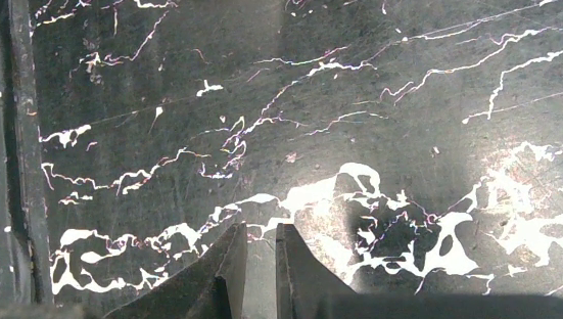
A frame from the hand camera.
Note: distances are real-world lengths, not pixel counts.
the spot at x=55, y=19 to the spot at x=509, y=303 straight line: 330 millimetres.
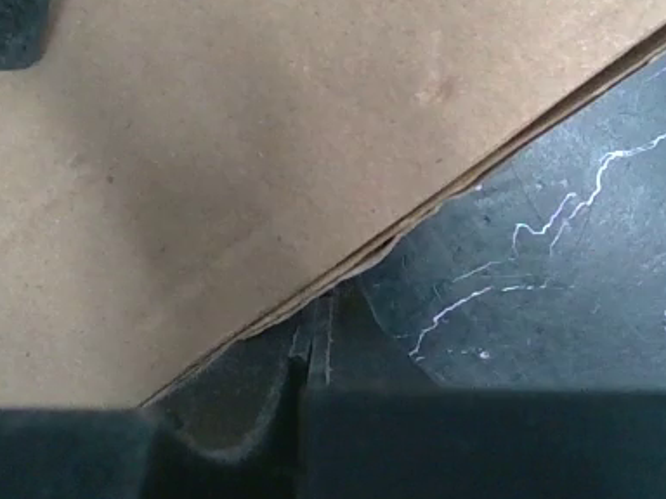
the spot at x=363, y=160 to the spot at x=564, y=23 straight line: 29 millimetres.
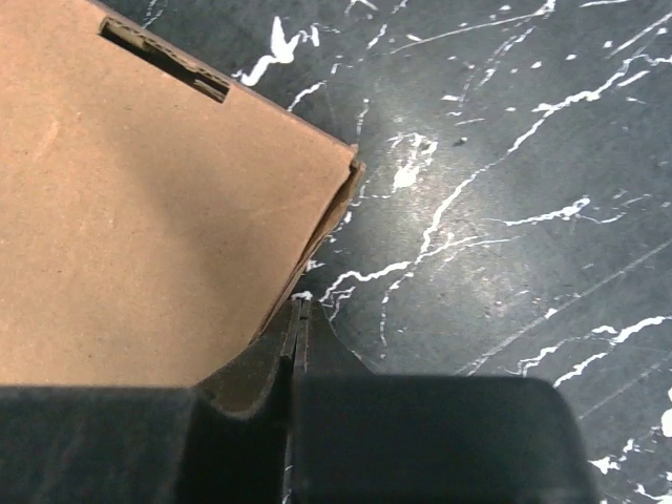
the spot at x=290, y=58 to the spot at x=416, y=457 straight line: 137 millimetres.
